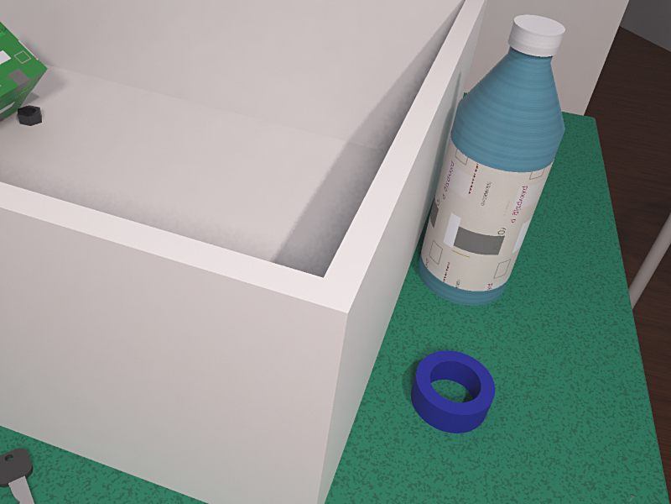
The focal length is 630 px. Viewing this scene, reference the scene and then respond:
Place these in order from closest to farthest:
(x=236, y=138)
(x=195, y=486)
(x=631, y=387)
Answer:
(x=195, y=486), (x=631, y=387), (x=236, y=138)

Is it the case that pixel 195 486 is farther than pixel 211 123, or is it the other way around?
pixel 211 123

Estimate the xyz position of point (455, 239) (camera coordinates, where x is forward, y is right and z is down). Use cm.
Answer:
(44.0, 8.4, -0.8)

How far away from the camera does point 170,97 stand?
0.660 m

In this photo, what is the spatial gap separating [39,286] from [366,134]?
0.407 meters

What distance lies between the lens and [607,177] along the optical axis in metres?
2.037

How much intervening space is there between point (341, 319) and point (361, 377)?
0.135 meters

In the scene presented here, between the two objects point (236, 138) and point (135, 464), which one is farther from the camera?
point (236, 138)

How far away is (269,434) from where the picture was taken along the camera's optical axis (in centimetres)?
27.7

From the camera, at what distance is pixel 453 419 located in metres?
0.376

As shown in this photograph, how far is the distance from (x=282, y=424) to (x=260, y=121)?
0.429 meters

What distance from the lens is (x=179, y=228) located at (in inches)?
19.71

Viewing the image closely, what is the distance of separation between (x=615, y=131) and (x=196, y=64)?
2.036 metres

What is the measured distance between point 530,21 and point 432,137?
0.093m

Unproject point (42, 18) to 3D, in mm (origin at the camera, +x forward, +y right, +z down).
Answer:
(653, -304, -241)

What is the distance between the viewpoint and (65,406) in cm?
32.0

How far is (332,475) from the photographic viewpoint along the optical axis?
13.48 inches

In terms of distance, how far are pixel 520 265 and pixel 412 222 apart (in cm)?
16.0

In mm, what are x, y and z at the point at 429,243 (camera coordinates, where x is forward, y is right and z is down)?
(467, 69, -7)

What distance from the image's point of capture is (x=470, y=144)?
15.65 inches

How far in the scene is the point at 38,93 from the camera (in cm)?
63.9

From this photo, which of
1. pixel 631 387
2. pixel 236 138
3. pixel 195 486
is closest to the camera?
pixel 195 486

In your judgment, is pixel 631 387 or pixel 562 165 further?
pixel 562 165
